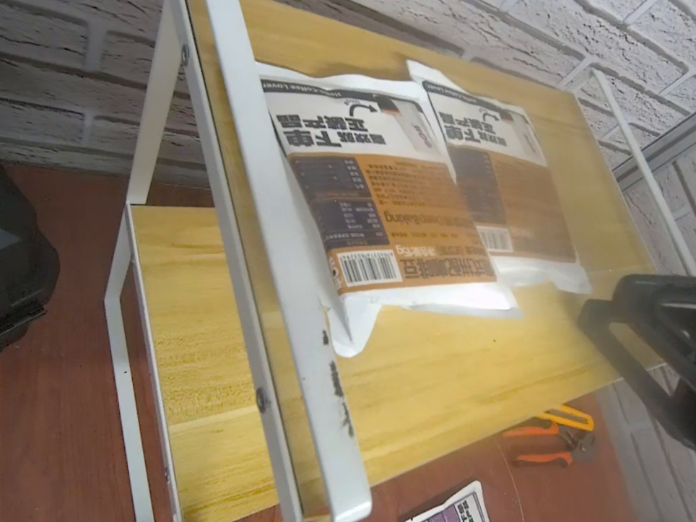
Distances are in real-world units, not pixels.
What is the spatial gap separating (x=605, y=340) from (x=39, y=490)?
1.359 feet

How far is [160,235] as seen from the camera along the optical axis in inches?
13.65

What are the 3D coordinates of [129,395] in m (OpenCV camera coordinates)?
(-0.182, 0.108, 0.450)

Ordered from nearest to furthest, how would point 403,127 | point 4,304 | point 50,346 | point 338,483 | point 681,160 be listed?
point 338,483
point 403,127
point 4,304
point 50,346
point 681,160

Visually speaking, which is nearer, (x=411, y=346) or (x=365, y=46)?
(x=411, y=346)

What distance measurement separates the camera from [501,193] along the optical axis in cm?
23.2

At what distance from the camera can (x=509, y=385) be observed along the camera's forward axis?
8.08 inches

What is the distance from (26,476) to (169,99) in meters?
0.298

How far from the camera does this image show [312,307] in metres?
0.145

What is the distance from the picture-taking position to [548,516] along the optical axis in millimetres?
604

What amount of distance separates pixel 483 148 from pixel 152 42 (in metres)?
0.303

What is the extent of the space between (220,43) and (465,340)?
139 millimetres

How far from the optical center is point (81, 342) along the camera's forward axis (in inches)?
17.84

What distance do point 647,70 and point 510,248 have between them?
19.12 inches

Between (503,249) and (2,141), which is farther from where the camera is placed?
(2,141)

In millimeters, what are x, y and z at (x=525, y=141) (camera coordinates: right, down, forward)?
(104, -64, 269)

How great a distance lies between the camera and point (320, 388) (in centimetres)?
13.6

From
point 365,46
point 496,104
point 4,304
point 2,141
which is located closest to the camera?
point 365,46

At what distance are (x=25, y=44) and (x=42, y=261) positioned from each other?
16.5 cm

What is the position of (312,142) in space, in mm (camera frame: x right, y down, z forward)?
(-11, -40, 183)

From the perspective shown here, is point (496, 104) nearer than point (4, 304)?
Yes

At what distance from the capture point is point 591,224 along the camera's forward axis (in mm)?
293

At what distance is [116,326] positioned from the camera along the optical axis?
0.468 m
